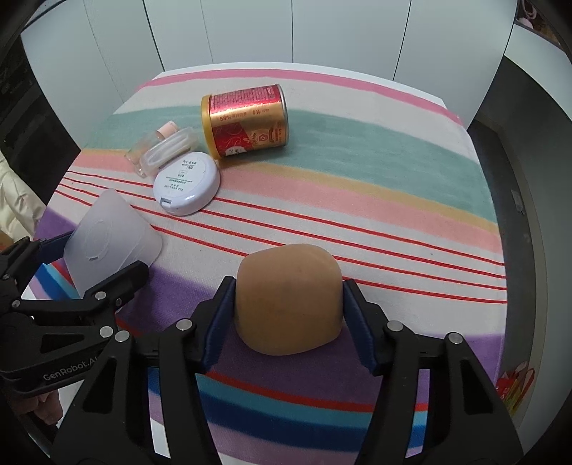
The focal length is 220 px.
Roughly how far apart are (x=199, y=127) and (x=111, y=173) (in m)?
0.116

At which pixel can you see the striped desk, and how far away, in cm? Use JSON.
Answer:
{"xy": [375, 186], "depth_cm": 16.6}

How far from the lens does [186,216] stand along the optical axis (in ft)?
0.516

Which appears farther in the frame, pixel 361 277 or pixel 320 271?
pixel 361 277

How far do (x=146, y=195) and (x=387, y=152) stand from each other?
22.5cm

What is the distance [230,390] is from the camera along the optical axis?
10.1 centimetres

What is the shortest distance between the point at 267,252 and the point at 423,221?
0.123m

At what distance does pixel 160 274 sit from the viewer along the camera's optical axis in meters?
0.136

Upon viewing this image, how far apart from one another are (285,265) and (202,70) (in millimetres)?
372

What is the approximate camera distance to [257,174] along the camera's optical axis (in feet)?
0.568

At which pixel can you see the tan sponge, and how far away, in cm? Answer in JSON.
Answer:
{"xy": [287, 298], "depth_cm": 10.6}

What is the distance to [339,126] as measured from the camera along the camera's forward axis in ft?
0.661

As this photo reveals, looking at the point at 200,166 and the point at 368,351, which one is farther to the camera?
the point at 200,166

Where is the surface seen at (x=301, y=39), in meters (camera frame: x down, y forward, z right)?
(-0.815, 0.712, 0.065)

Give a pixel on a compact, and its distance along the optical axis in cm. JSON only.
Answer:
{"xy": [188, 188], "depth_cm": 14.9}

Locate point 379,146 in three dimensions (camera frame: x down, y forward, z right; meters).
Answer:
(-0.076, 0.188, 0.088)

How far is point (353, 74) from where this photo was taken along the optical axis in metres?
0.265

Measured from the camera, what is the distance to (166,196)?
0.482ft

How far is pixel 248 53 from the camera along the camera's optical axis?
2.772 ft

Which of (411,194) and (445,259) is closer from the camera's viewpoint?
(445,259)
